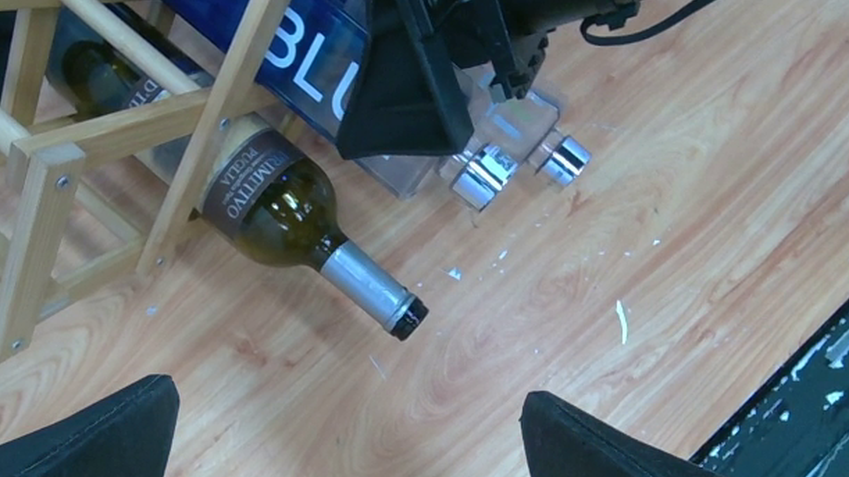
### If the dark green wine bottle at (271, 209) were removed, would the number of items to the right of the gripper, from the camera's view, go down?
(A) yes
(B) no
B

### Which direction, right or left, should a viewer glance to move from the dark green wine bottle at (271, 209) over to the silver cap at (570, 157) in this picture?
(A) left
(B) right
B

